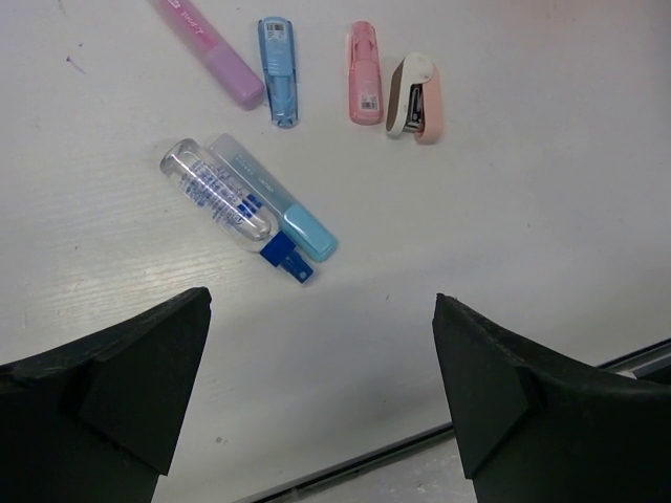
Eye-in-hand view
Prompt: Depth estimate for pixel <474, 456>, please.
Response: 103 mm.

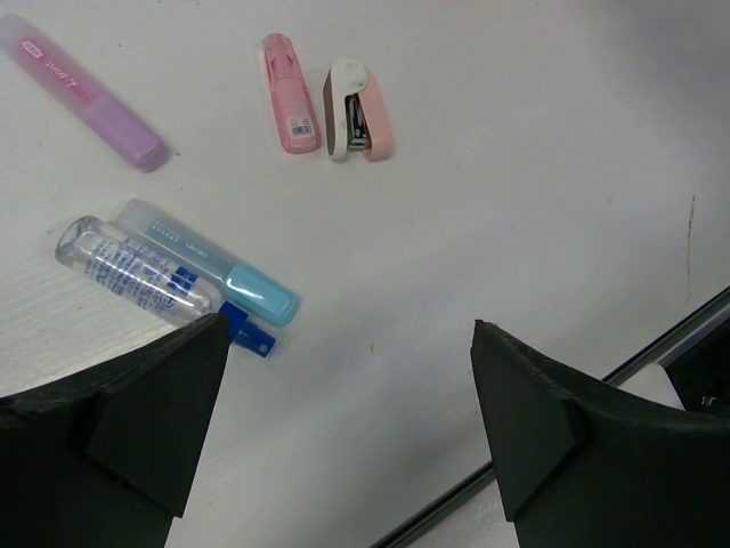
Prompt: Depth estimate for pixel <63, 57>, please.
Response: 273 mm.

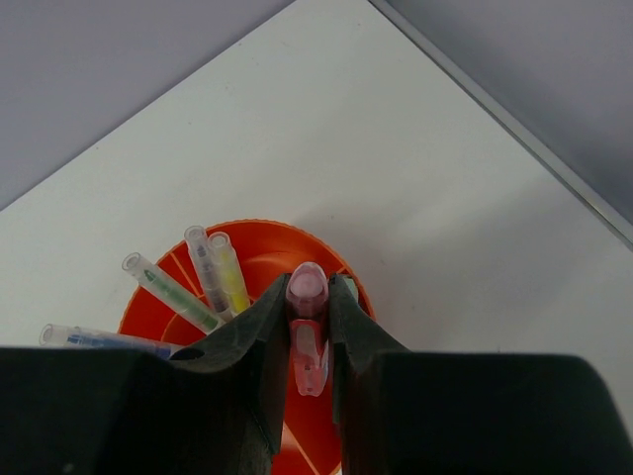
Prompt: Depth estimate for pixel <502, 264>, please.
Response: 284 mm.

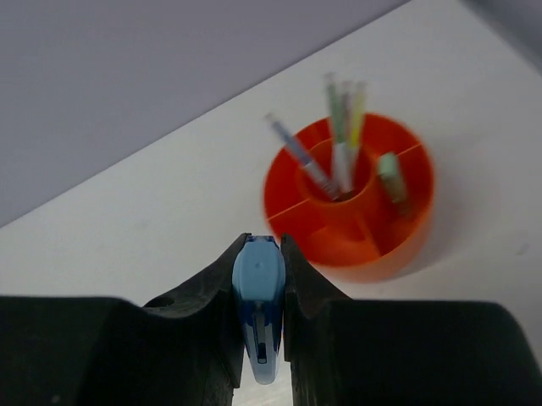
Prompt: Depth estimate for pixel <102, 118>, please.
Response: 492 mm.

